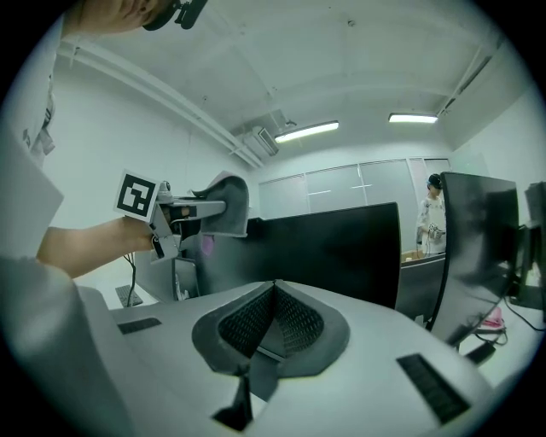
Input: Kindly provide the distance between the spot at (367, 144) and the black monitor screen @ (341, 252). (in meters)
Output: ~3.33m.
Input: Tell me the distance from the camera to the black monitor screen @ (341, 252). (in meters)
Output: ~0.16m.
Input: Is the camera closer to the spot at (324, 213) than to the spot at (317, 110)? Answer yes or no.
Output: Yes.
Input: Is the spot at (345, 264) further away from the camera than the spot at (214, 196)? Answer yes or no.
Output: No.
Input: Can you tell if the spot at (373, 153) is more than 1.5m away from the camera? Answer yes or no.
Output: Yes.
Input: What is the distance between the spot at (214, 196) and the spot at (324, 213), measured point to point? (in meters)
Output: ~0.21m.
